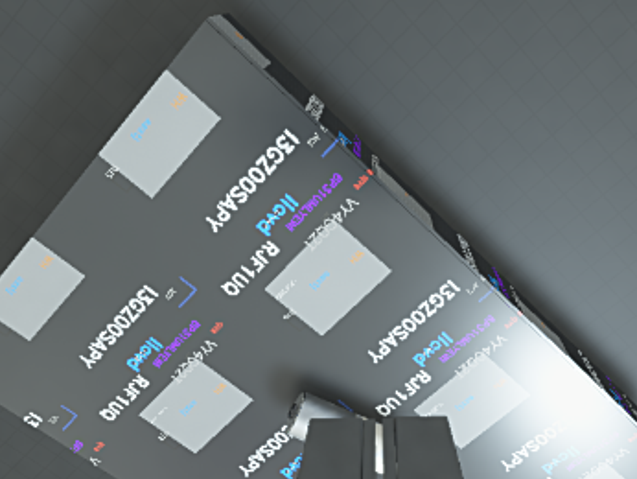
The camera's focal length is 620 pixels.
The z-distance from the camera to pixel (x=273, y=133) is 172 millimetres.
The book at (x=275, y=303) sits 191 millimetres from the camera.
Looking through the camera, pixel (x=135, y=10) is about 189 millimetres away.
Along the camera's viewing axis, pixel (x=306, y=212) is 180 millimetres out.
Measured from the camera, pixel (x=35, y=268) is 192 millimetres away.
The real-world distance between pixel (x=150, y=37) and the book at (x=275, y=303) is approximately 86 millimetres.
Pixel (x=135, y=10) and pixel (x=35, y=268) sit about 81 millimetres from each other.
